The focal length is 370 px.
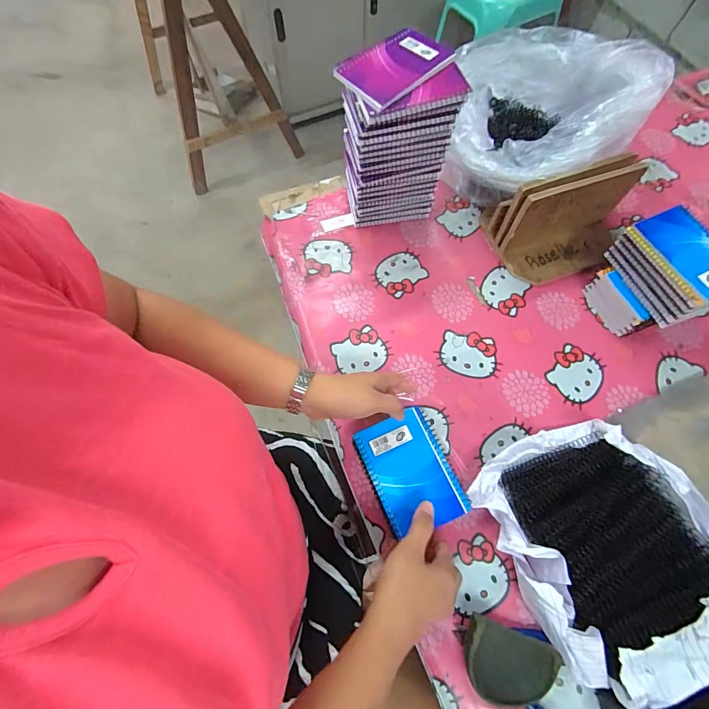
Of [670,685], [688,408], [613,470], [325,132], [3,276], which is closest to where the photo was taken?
[3,276]

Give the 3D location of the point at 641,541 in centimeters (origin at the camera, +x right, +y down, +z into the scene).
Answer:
(31.3, 20.5, 40.4)

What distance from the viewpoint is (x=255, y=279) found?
55.56 inches

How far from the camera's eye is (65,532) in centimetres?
15.9

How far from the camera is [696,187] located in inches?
25.75

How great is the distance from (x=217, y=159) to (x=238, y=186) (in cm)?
15.3

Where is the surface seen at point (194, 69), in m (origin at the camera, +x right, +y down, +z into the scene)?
(-0.697, -1.239, 1.611)

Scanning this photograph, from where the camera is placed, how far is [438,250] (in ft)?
2.031

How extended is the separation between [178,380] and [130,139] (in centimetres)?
195.8

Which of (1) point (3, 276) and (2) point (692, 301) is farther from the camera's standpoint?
(2) point (692, 301)

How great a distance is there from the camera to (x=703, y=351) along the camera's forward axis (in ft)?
1.772

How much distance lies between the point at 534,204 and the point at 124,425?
1.783 ft

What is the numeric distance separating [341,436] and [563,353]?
347mm

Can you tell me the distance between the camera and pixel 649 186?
65.5 cm

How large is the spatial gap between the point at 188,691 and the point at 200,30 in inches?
89.15

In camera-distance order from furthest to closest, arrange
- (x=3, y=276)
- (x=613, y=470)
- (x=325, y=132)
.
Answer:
(x=325, y=132), (x=613, y=470), (x=3, y=276)

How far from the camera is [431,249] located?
621 millimetres

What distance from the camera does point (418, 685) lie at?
1.636ft

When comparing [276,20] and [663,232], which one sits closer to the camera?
[663,232]

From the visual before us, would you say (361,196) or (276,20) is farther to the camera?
(276,20)

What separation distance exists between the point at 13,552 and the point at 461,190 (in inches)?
27.83

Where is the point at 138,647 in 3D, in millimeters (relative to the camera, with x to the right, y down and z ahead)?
(-97, 132, 166)

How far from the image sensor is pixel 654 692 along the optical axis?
1.117 ft
